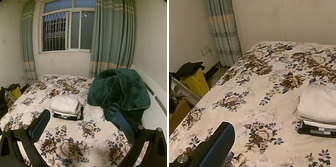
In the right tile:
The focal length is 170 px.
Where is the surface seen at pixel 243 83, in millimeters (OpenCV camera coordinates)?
(-74, 5, 1320)

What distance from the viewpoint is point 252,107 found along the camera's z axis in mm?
1086

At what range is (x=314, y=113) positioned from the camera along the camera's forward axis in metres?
0.724

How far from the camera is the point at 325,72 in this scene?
117.7 centimetres

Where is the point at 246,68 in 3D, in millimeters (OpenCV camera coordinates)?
(-60, -133, 1506)

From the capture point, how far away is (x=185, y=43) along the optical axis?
7.032ft

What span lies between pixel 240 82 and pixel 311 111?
722mm

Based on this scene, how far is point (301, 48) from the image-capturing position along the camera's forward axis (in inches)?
61.37

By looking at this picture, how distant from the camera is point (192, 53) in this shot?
7.510 ft

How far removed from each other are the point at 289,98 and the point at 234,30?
1587 mm

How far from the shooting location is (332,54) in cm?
134.7

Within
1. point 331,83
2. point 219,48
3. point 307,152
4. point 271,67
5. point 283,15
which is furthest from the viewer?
point 219,48

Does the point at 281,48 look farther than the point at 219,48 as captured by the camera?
No

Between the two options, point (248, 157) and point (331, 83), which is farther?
point (331, 83)

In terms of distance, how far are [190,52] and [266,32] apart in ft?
3.631

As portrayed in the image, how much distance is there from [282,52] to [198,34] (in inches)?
54.76

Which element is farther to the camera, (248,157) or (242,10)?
(242,10)

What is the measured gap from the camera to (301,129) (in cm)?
82.0

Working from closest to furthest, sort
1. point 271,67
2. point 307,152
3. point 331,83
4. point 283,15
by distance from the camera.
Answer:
point 307,152, point 331,83, point 271,67, point 283,15

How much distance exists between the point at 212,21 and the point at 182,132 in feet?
5.784

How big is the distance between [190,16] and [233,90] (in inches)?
57.90

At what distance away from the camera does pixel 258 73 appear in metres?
1.384

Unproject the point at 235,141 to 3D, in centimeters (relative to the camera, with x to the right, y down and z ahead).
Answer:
(-10.5, 31.7, 89.1)
